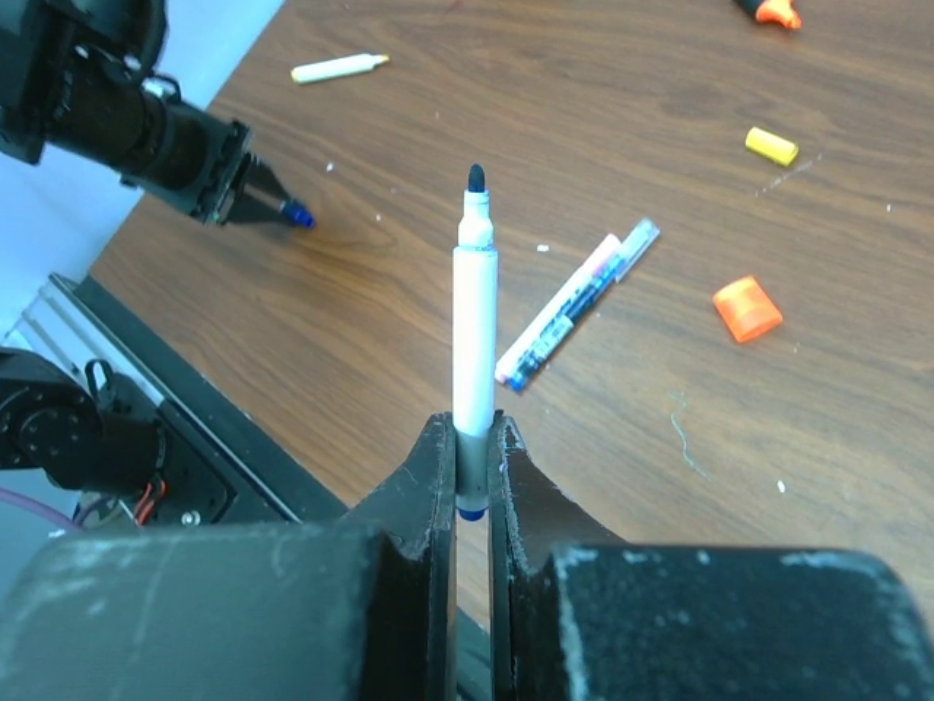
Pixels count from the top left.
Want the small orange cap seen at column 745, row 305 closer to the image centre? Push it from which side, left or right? Right
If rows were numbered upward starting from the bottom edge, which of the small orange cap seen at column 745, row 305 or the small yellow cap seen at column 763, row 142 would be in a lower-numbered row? The small orange cap
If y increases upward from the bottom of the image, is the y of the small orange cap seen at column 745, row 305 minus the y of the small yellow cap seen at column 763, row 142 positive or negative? Negative
